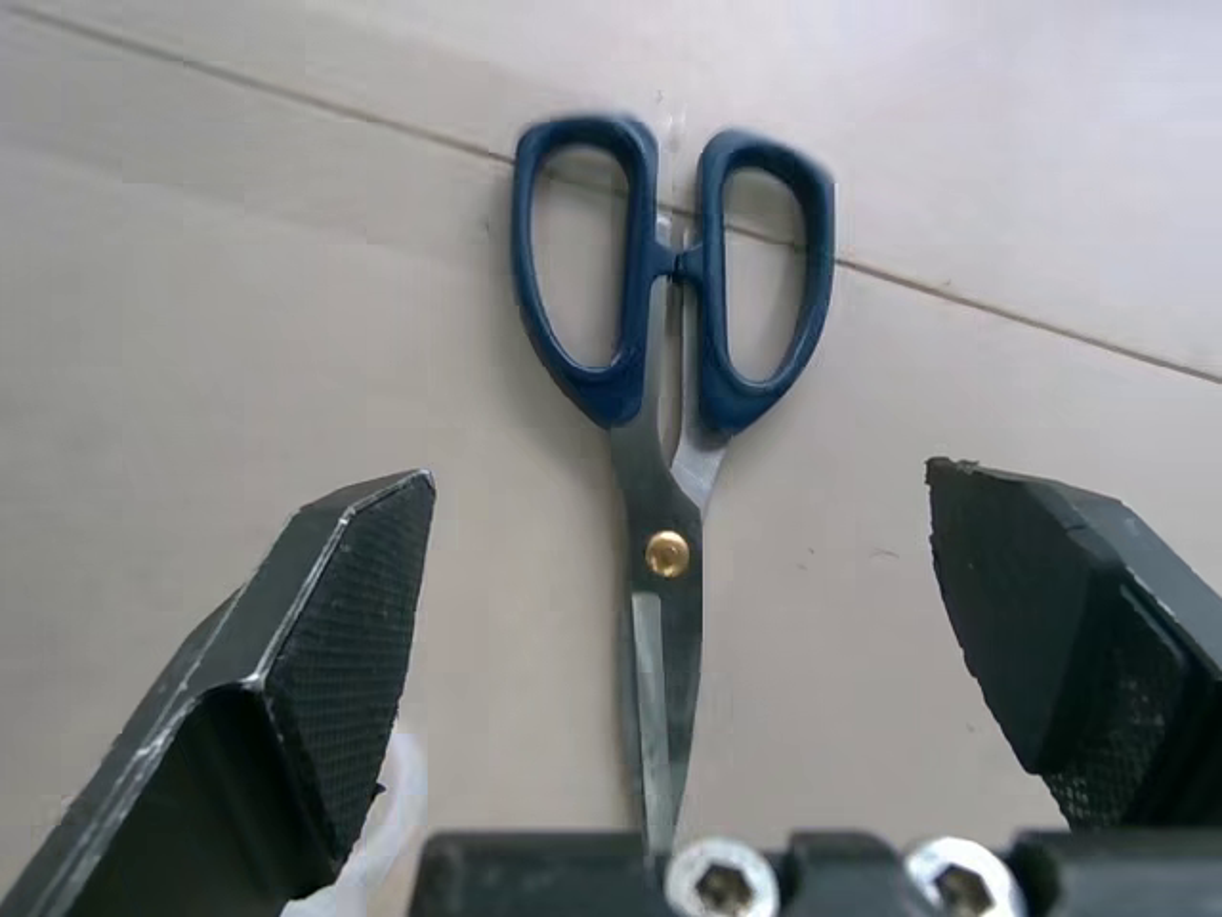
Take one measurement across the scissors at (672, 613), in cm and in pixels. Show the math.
Real span ≈ 13.7 cm
Edge pixels: (672, 247), (672, 839)
Span in pixels = 839 - 247 = 592 px
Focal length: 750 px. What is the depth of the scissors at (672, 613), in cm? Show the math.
Distance = focal length × real span / span in pixels = 750 × 13.7 / 592 = 17.4 cm
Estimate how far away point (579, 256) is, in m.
0.188
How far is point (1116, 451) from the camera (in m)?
0.209
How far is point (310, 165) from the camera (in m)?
0.183
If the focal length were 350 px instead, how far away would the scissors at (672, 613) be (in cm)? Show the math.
Distance = focal length × real span / span in pixels = 350 × 13.7 / 592 = 8.1 cm
